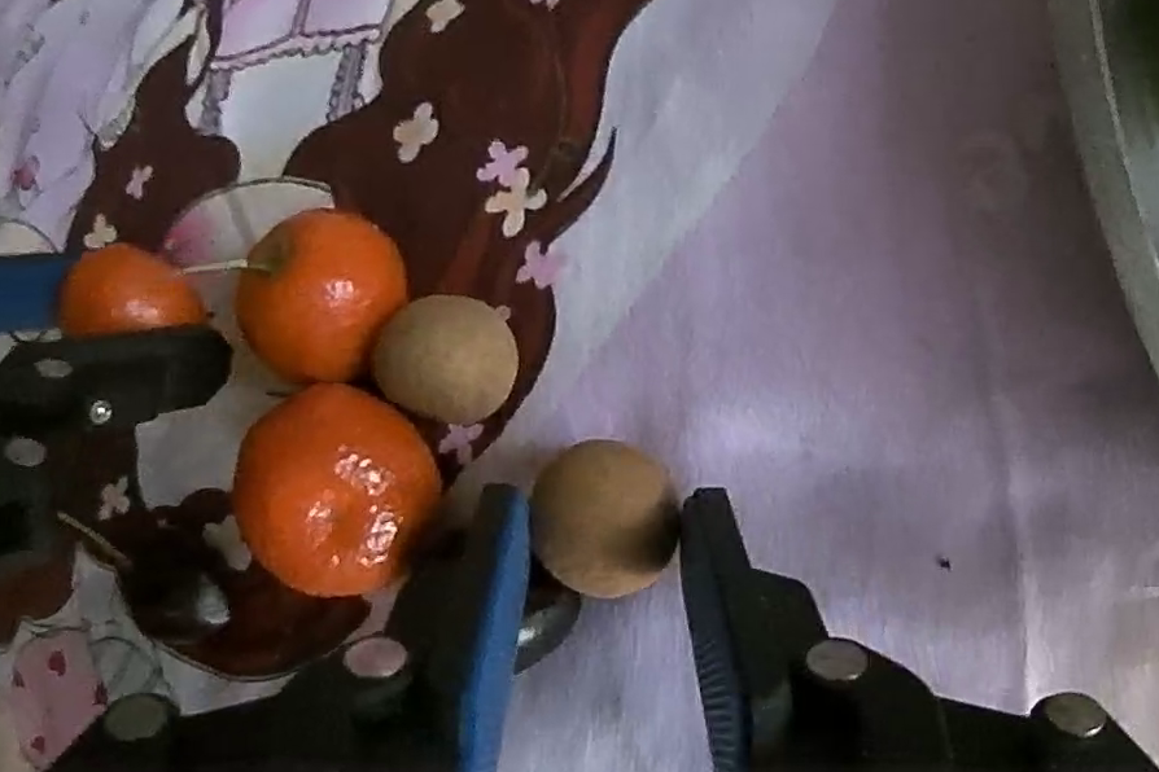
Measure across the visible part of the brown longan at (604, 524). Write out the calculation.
True span ≈ 2.7 cm
Endpoints: (604, 439), (604, 599)
Span in the image = 599 - 439 = 160 px
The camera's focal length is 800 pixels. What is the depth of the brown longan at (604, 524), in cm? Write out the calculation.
Distance from the camera = focal length * true span / span in the image = 800 * 2.7 / 160 = 13.5 cm
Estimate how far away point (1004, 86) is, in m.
0.131
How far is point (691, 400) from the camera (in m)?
0.142
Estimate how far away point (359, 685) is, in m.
0.074
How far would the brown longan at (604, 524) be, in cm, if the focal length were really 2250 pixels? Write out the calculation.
Distance from the camera = focal length * true span / span in the image = 2250 * 2.7 / 160 = 38.0 cm
